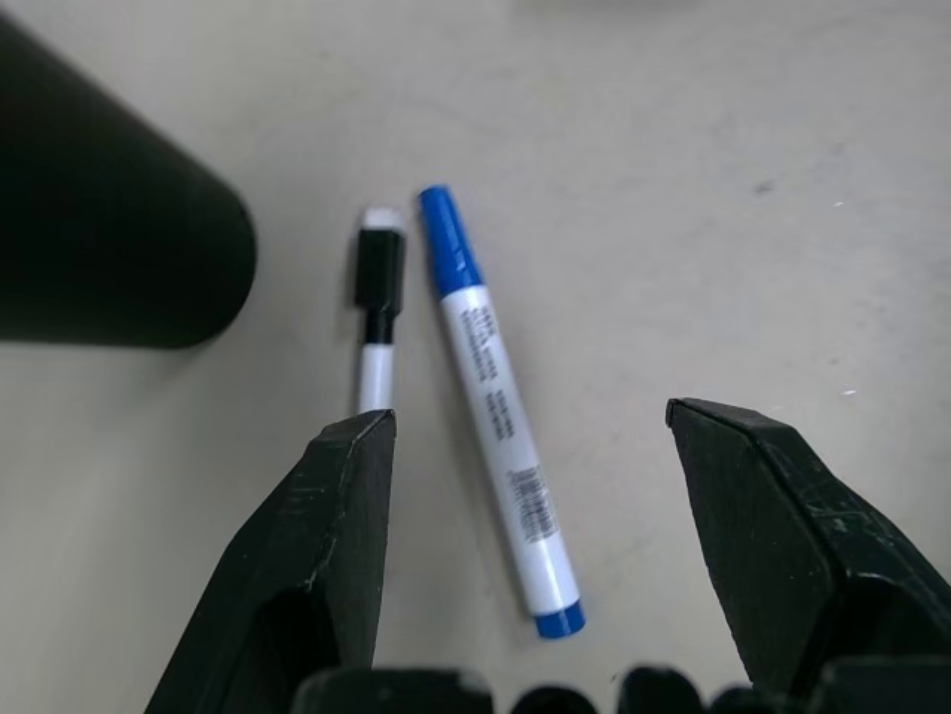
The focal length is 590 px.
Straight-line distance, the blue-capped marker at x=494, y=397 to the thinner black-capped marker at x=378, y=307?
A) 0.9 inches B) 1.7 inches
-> B
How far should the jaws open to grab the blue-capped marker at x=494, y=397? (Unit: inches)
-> 0.6 inches
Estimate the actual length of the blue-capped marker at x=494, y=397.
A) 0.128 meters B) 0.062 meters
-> A
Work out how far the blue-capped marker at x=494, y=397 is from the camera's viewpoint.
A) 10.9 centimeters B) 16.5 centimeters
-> B
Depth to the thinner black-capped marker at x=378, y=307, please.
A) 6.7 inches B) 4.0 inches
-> A
